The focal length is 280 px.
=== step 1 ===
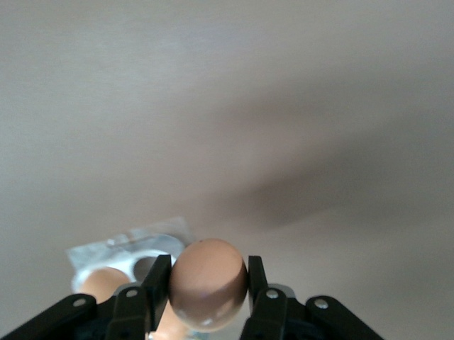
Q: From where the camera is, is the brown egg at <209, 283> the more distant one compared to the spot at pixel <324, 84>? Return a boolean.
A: False
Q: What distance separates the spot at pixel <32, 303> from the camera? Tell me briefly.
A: I'd say 0.30 meters.
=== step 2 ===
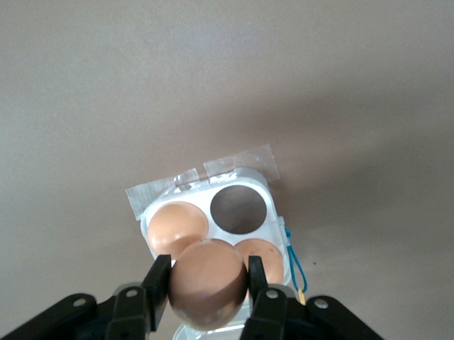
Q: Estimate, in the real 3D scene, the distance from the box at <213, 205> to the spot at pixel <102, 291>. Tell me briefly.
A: About 0.16 meters apart.
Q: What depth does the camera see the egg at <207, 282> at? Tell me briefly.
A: Approximately 0.13 meters.
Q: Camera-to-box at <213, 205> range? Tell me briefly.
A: It's 0.21 meters away.
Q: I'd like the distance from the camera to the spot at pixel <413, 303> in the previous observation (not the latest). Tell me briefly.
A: The depth is 0.29 meters.
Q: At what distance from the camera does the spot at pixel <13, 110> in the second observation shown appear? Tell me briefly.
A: Maybe 0.23 meters.
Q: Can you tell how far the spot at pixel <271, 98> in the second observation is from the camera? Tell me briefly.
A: Maybe 0.21 meters.
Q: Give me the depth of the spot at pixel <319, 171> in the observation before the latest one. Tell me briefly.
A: Maybe 0.25 meters.
